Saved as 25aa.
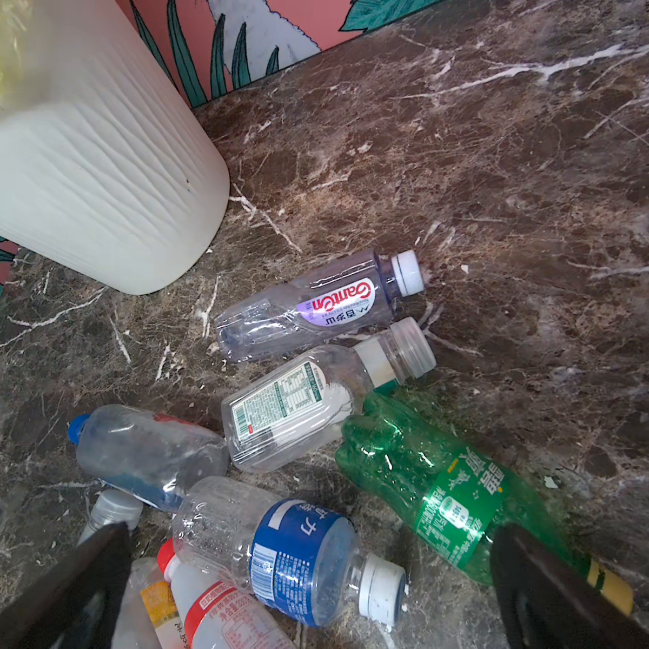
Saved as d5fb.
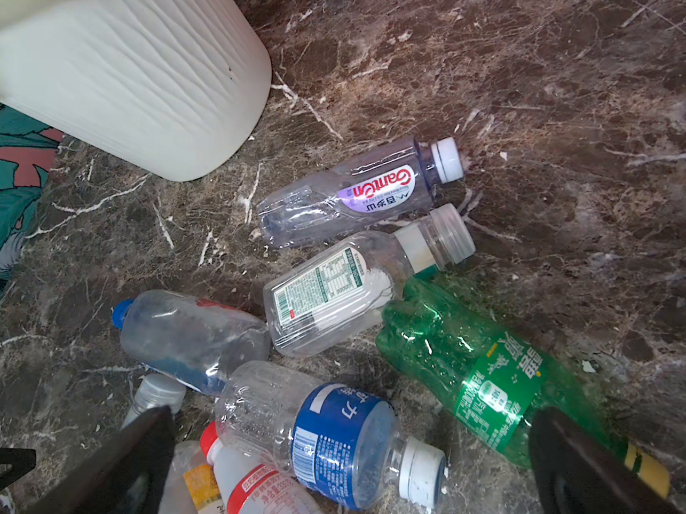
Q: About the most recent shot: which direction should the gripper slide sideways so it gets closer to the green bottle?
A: right
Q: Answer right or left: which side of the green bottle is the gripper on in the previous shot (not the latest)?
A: left
